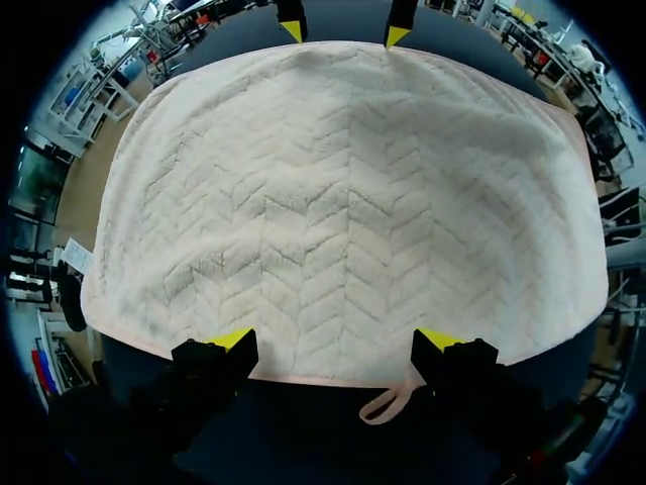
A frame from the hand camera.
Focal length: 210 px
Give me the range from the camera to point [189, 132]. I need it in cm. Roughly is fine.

approximately 14 cm

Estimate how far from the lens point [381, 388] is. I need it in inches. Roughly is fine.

approximately 4 in

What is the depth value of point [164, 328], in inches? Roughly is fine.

approximately 4 in

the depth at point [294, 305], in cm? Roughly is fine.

approximately 12 cm

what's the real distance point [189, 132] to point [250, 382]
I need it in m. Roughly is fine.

approximately 0.20 m

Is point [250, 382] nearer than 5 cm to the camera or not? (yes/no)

no

